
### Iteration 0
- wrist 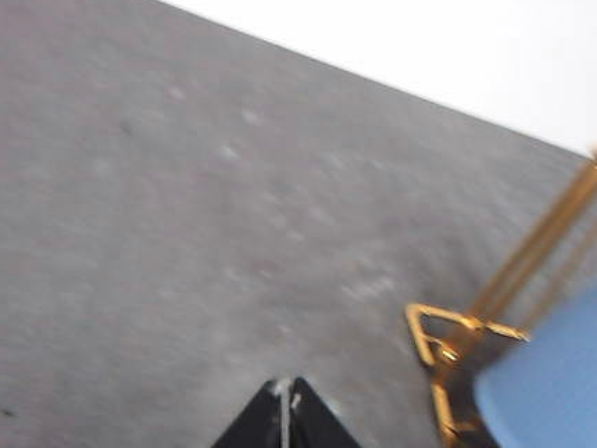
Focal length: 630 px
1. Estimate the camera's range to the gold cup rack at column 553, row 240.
About 30.7 cm

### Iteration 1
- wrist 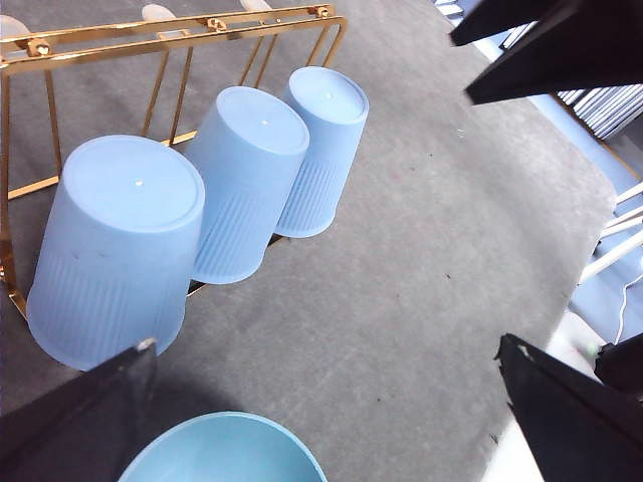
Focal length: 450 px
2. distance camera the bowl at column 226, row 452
About 27.6 cm

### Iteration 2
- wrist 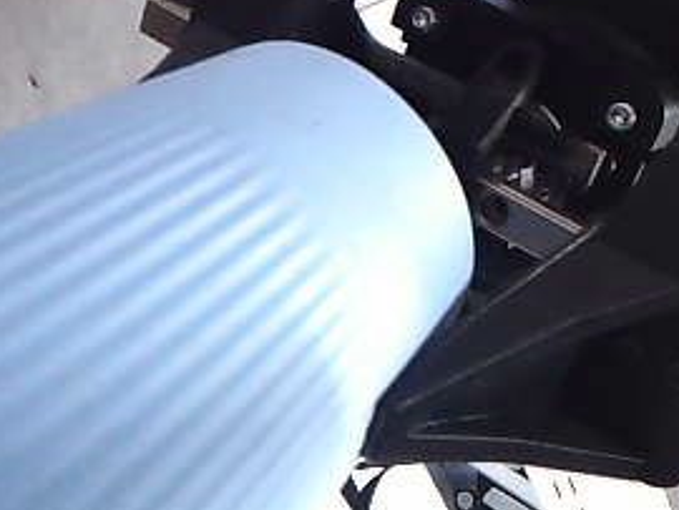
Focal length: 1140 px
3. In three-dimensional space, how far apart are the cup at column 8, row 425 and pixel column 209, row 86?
About 7.2 cm
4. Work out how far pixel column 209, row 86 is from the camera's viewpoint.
About 14.9 cm
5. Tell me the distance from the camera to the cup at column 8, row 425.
About 8.7 cm
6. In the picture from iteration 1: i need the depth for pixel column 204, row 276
About 29.9 cm
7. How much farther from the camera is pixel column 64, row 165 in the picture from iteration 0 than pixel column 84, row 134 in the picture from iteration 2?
26.5 cm
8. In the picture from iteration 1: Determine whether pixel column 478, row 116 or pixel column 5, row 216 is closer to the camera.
Pixel column 5, row 216
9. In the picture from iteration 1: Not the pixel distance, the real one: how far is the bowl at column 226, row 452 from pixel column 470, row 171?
About 48.7 cm
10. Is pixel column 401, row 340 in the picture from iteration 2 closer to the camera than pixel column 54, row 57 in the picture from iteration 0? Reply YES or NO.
YES
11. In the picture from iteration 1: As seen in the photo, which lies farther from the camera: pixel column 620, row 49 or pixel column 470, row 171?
Pixel column 470, row 171
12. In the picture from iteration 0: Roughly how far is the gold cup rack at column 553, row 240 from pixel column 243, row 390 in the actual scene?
About 16.7 cm
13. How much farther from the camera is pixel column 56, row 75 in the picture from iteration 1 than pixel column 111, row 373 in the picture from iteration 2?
29.8 cm
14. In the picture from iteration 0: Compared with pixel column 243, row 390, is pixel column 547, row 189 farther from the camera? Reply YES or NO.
YES
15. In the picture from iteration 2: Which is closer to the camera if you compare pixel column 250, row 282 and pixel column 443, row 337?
Pixel column 250, row 282
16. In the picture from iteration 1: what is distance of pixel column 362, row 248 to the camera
About 45.3 cm
